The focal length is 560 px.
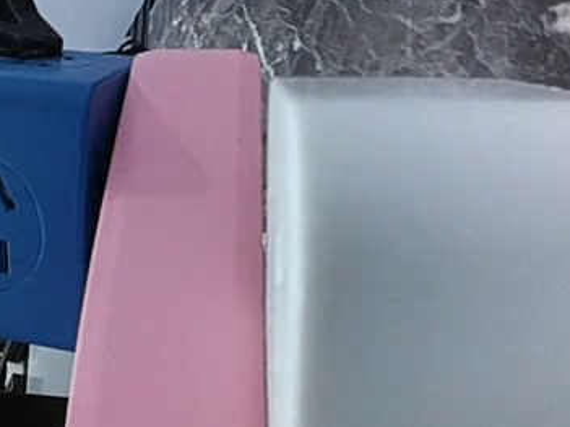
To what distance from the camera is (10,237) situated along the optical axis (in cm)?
10.0

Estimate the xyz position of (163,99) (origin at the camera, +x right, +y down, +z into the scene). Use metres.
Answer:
(-0.023, -0.022, 0.104)

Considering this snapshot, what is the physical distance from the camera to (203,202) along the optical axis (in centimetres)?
9.3

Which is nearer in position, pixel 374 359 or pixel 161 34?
pixel 374 359

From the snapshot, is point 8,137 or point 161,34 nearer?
point 8,137

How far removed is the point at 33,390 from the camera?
0.733m

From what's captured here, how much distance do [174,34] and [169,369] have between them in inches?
18.94

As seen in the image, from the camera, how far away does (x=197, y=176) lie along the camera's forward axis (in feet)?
0.313

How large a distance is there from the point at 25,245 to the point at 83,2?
0.692 m

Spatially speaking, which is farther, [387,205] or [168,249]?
[168,249]

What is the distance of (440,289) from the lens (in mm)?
49

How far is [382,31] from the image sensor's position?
0.752 ft

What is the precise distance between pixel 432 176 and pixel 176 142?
0.062 meters

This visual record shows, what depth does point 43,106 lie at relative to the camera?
92mm

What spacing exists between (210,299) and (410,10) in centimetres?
17.5

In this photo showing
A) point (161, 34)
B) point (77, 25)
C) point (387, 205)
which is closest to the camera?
point (387, 205)

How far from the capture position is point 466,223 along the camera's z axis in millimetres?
47

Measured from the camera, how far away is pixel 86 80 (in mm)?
96

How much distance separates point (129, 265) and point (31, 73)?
0.136 feet

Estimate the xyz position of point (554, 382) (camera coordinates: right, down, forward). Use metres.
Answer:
(0.028, 0.018, 0.052)

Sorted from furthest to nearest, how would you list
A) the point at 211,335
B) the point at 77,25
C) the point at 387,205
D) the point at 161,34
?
the point at 77,25 > the point at 161,34 > the point at 211,335 > the point at 387,205

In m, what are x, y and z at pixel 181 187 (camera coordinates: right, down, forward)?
(-0.018, -0.004, 0.094)

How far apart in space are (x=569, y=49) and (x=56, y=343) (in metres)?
0.158
